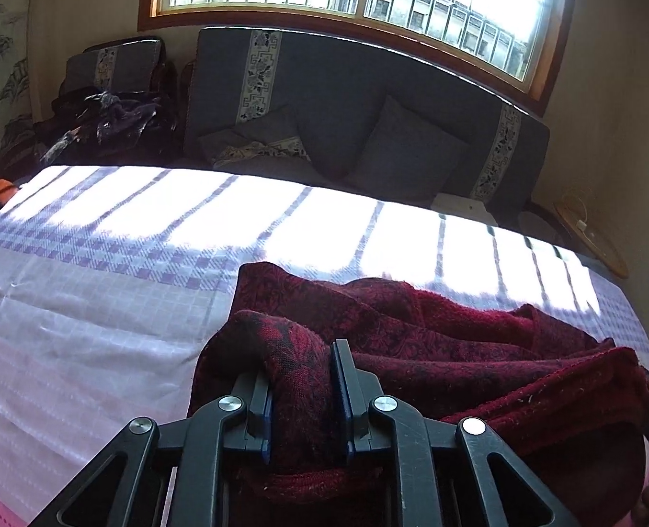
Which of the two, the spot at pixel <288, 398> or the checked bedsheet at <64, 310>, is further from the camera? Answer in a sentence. The more distant is the checked bedsheet at <64, 310>.
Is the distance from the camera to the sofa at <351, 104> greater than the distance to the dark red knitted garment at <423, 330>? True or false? true
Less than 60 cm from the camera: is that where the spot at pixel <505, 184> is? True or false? false
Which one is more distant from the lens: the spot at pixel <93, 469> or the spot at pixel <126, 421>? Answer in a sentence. The spot at pixel <126, 421> is more distant.
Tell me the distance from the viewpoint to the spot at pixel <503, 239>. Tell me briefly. 43.0 cm or so.
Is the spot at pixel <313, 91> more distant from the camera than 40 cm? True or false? true
